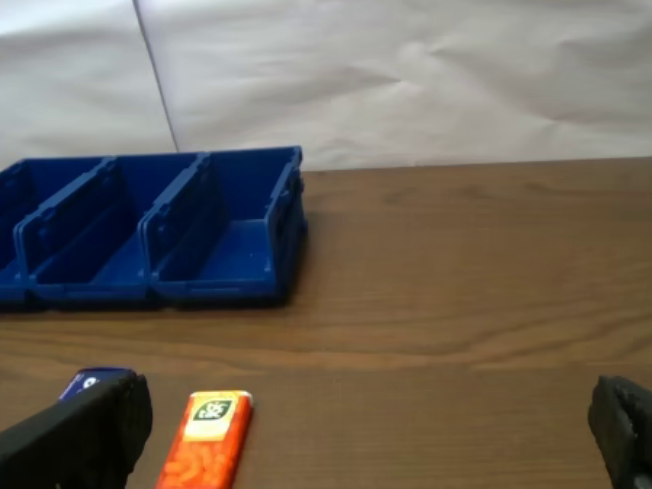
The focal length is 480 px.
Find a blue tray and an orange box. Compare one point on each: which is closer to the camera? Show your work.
Blue tray: pixel (172, 227), depth ~ 38.3 cm
Orange box: pixel (201, 462), depth ~ 25.1 cm
Depths: 25.1 < 38.3
Closer to the camera: orange box
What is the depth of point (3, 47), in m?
0.544
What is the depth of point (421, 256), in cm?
43.5
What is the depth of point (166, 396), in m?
0.311
